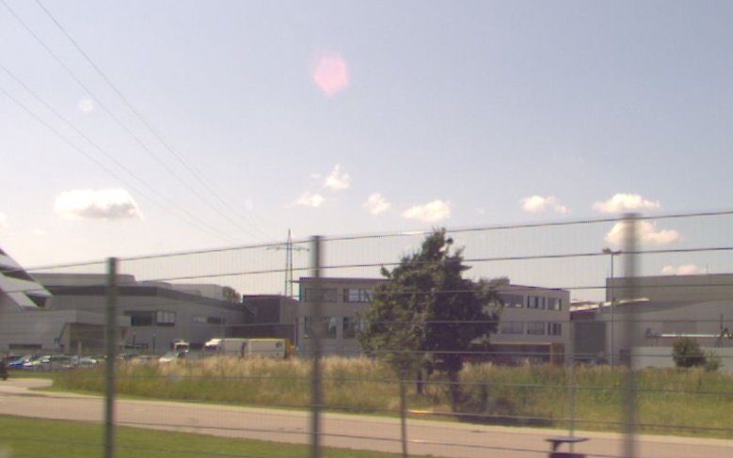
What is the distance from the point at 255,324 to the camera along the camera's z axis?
24.3ft

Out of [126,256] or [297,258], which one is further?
[126,256]

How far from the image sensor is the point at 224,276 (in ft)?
25.2

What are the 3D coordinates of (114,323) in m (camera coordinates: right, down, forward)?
(-2.27, 0.85, 8.63)

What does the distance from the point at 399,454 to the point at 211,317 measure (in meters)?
13.7

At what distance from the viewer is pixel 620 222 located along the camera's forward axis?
5550 millimetres

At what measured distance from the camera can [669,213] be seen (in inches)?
203

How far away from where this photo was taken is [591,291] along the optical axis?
18.4ft

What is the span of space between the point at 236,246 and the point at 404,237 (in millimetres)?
1660

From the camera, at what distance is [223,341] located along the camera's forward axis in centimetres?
764

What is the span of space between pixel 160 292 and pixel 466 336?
980 inches

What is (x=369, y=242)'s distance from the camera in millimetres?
6797

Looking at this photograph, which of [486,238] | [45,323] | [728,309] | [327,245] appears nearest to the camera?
[728,309]

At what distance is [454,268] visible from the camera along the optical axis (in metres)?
33.3

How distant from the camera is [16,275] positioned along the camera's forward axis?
9.64 m

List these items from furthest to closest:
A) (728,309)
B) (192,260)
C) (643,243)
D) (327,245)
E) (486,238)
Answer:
1. (192,260)
2. (327,245)
3. (486,238)
4. (643,243)
5. (728,309)

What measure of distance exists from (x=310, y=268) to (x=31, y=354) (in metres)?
3.73

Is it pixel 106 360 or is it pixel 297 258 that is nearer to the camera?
pixel 297 258

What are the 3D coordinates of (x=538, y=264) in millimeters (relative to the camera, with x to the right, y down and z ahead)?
(1110, 218, 5865)

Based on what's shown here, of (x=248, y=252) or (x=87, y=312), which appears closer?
(x=248, y=252)

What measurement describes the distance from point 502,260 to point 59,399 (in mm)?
4955

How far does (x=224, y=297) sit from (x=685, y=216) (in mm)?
3876

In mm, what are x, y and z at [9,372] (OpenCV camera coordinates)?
(-3540, 1399, 9570)
